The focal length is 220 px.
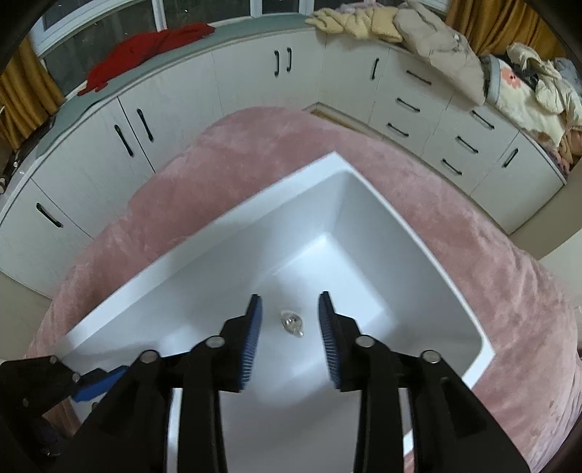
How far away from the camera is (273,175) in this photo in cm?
24.1

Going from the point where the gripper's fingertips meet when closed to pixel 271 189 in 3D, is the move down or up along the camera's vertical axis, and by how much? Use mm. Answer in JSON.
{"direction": "up", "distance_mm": 68}

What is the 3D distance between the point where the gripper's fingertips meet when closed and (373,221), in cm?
7.9

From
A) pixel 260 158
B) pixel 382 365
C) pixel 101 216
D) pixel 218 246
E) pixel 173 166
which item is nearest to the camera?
pixel 382 365

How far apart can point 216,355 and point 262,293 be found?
139 millimetres

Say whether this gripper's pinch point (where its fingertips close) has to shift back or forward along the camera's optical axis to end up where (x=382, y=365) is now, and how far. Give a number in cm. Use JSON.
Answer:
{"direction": "back", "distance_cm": 6.8}

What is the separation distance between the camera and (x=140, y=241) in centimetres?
22.6

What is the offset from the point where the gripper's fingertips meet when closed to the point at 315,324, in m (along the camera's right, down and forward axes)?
(0.022, 0.040, 0.068)

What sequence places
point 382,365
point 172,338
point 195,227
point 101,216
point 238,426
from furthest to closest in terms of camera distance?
point 101,216 > point 195,227 > point 172,338 > point 238,426 > point 382,365

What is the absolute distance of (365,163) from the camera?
0.25 m

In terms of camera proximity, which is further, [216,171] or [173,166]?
[173,166]

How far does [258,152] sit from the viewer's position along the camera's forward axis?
0.847 ft

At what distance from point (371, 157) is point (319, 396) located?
0.887 ft

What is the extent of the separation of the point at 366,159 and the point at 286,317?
0.20 m

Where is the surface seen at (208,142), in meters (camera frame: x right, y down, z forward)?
(-0.121, -0.144, 0.287)

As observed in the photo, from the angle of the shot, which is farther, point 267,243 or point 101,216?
point 101,216

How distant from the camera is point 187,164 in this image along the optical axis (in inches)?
10.73

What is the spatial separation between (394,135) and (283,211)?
122.9cm

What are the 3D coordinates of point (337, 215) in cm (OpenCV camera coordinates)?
(4.0, -2.3, 19.1)

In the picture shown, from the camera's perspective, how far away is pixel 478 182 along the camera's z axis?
32.90 inches

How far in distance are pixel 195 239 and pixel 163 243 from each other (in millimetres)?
130

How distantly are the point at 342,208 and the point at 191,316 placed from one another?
167 millimetres

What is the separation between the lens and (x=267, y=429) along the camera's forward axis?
0.508 feet

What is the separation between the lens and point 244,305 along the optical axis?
20.4 centimetres

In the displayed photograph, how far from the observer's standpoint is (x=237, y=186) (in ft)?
0.79

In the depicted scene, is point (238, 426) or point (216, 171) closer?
point (238, 426)

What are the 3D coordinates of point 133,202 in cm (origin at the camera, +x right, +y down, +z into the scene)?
(-23.2, -5.8, 26.6)
